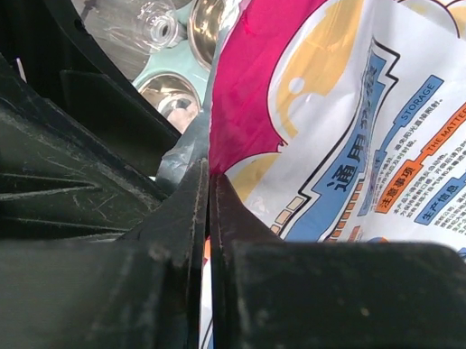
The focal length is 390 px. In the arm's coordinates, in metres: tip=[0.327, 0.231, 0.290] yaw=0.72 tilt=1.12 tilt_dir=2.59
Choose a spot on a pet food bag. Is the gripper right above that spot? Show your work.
Pet food bag: at (386, 87)
Spot straight below the gripper: (360, 188)
Offset right in the picture ≈ 0.059 m
Offset up in the picture ≈ 0.037 m
Picture right, in the arm's axes = (cos(yaw), sin(yaw)) = (cos(0.72), sin(0.72)) = (0.752, 0.659)
Picture up, in the arm's axes = (-sin(yaw), cos(yaw)) = (-0.659, 0.752)
Move = offset right × picture right + offset up × picture up = 0.059 × (0.752, 0.659) + 0.037 × (-0.659, 0.752) = (0.020, 0.067) m
Target = tip + move = (0.327, 0.231) + (0.020, 0.067) = (0.347, 0.298) m
Length of the move = √(0.020² + 0.067²) = 0.070 m
Lined up (within 0.02 m)? 0.070 ≥ 0.02, so no
